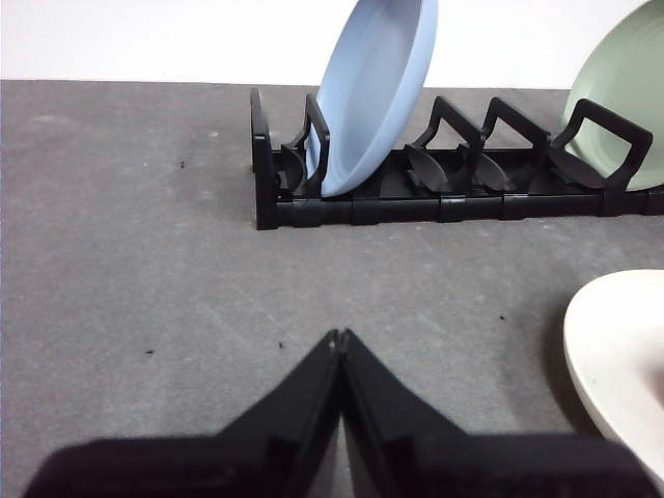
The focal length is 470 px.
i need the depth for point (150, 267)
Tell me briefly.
Approximately 323 millimeters.
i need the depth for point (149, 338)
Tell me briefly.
Approximately 271 millimeters.
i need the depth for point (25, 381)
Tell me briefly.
Approximately 241 millimeters.
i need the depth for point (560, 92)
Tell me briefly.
Approximately 771 millimeters.
